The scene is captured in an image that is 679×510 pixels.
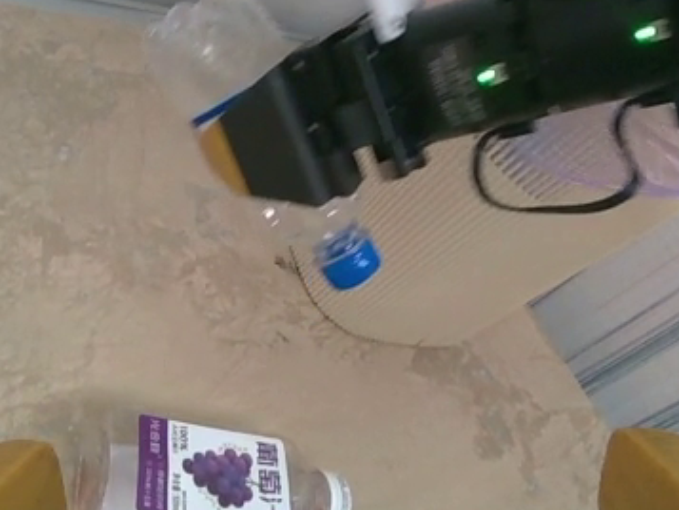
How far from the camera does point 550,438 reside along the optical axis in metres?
0.704

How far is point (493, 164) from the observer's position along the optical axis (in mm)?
467

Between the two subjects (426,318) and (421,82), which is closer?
(421,82)

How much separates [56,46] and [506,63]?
43.3cm

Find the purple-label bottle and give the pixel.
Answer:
(204, 474)

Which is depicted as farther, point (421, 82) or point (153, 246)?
point (153, 246)

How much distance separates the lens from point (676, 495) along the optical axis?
3.08 inches

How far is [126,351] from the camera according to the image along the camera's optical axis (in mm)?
465

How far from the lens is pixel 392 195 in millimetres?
512

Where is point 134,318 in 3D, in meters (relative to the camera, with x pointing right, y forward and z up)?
(-0.133, 0.482, -0.041)

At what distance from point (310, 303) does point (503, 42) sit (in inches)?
14.00

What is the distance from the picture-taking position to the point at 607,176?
47.3 centimetres

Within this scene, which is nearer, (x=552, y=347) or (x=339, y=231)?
(x=339, y=231)

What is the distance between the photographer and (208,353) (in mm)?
506

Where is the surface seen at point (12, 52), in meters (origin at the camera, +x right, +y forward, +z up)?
(-0.250, 0.548, 0.155)

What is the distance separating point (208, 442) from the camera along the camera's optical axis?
1.363 feet

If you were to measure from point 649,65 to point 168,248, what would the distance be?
1.204ft

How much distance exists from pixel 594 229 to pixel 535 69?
283 mm
